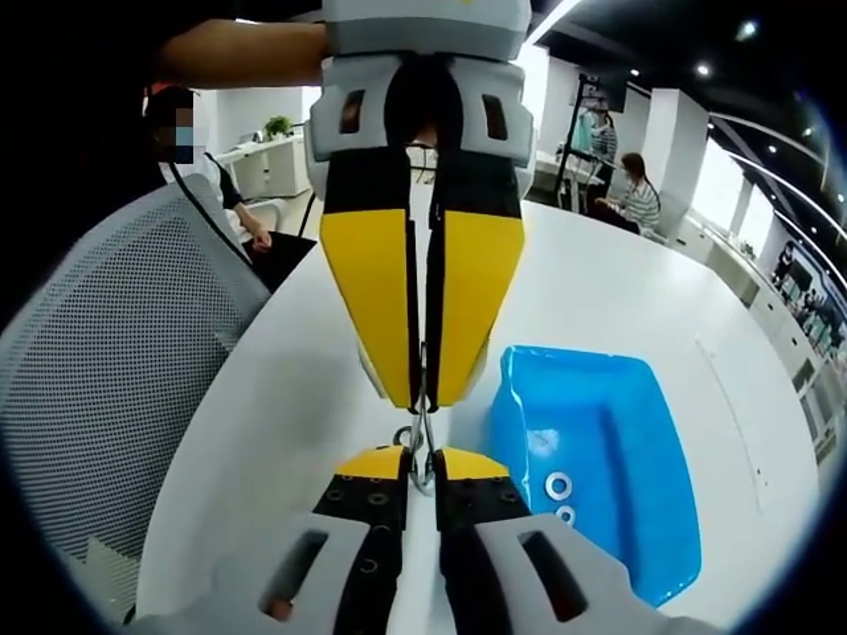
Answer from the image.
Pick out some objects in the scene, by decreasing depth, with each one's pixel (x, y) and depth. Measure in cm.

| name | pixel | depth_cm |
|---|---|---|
| white cabinet | [248, 172] | 257.2 |
| white cabinet | [286, 163] | 252.0 |
| green potted plant | [277, 126] | 245.5 |
| blue plastic tray | [593, 434] | 17.0 |

